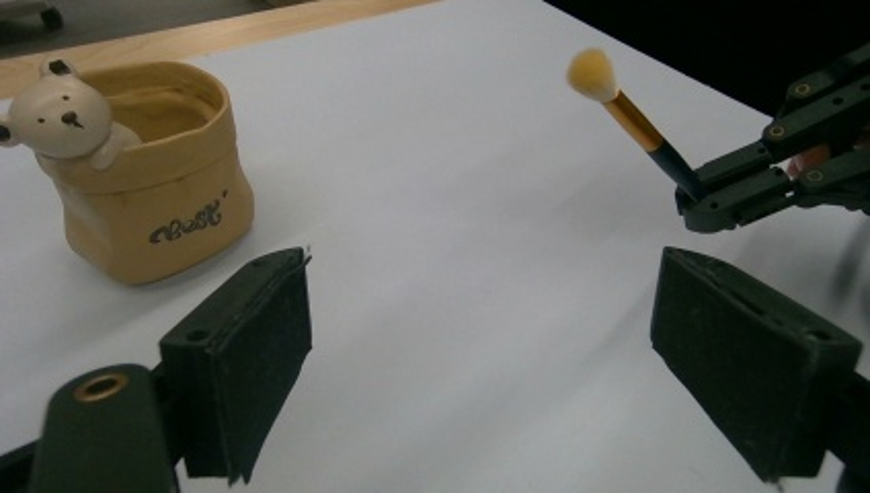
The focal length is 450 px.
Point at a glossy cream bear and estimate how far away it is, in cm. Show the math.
Pixel: (58, 109)
Edge pixels: (40, 159), (100, 94)
Size in pixels = √((100 − 40)² + (159 − 94)²) = 88 px
True size ≈ 3.0 cm
Distance = focal length × true size / size in pixels = 450 × 3.0 / 88 = 15.3 cm
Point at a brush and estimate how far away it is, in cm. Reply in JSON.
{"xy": [628, 109], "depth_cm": 14.4}
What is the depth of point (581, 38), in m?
0.491
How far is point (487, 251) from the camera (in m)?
0.265
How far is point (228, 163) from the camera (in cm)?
20.9
